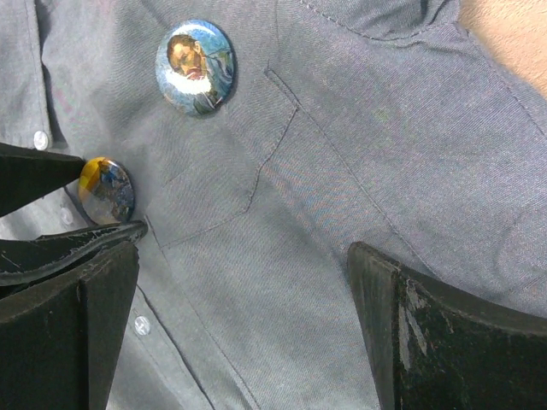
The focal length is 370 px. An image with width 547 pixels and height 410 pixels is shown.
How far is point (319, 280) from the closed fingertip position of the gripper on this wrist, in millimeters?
41

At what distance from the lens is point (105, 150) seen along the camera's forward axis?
208 mm

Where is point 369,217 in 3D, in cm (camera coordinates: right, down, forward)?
(3.9, 0.5, 15.4)

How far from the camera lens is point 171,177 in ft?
0.63

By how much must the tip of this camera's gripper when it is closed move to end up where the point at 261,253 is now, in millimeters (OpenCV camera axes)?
(7, 5, 28)

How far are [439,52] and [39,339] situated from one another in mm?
152

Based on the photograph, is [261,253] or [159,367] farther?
[159,367]

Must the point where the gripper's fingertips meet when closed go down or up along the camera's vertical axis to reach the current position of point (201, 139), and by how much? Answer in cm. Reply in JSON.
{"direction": "up", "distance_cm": 5.0}

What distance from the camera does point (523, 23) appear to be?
0.13 meters

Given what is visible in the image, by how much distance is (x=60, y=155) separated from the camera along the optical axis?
0.20 m

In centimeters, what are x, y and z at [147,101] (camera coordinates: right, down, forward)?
(-6.7, -5.5, 19.3)

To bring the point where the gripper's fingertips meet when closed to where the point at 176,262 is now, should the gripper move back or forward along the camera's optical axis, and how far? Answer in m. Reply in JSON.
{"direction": "forward", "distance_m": 0.050}

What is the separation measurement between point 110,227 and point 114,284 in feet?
0.24

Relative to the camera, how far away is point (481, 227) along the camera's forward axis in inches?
5.46

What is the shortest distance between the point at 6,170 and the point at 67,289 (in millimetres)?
125

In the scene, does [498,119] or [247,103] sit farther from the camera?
[247,103]

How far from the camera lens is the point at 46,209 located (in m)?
0.24

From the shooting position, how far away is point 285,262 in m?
0.17

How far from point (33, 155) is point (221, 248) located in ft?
0.36

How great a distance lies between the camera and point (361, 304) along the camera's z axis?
13.7 centimetres

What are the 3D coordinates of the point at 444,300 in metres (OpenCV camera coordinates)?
(0.040, 0.022, 0.089)

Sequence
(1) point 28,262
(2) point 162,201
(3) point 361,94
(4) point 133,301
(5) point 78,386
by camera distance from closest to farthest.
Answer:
(5) point 78,386 → (1) point 28,262 → (3) point 361,94 → (2) point 162,201 → (4) point 133,301

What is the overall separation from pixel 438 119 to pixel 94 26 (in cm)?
18.6

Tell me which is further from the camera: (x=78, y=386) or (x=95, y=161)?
(x=95, y=161)

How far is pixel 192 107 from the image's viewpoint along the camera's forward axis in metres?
0.18

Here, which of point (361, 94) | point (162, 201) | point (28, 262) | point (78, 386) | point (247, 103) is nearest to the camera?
point (78, 386)

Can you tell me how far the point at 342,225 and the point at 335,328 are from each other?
47 millimetres
